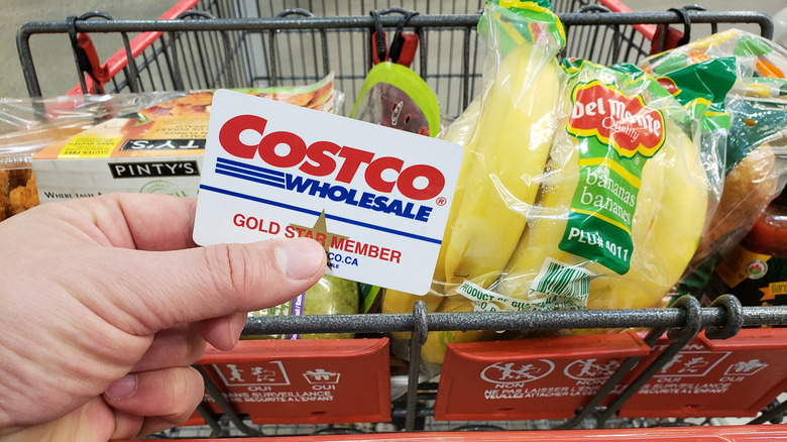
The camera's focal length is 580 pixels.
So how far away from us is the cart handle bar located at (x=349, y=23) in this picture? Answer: 46.6 cm or so.
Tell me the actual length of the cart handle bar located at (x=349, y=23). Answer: around 60.3 cm
